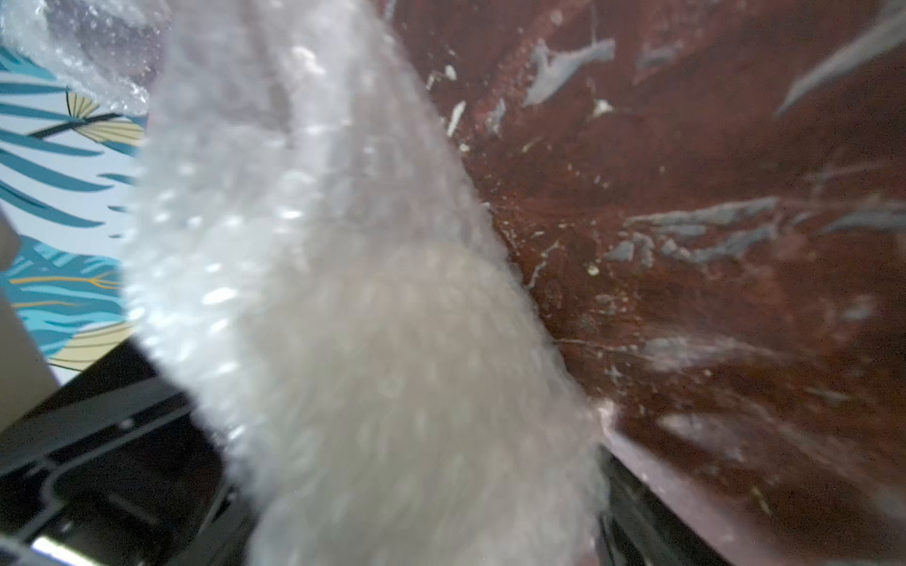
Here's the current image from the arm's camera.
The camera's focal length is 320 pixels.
- Is the bubble wrap at 96,42 leftward or rightward of the gripper? Tell me briefly.
- Confirmed: left.
- Before grasping, in my camera's picture, do I need to go up or down to point straight at the bubble wrap at 96,42? Answer in a sentence.
- Go up.
- How far ahead of your fingertips is the bubble wrap at 96,42, counting only the way the gripper faces? Answer in a sentence.
- The bubble wrap at 96,42 is 23.3 centimeters ahead.
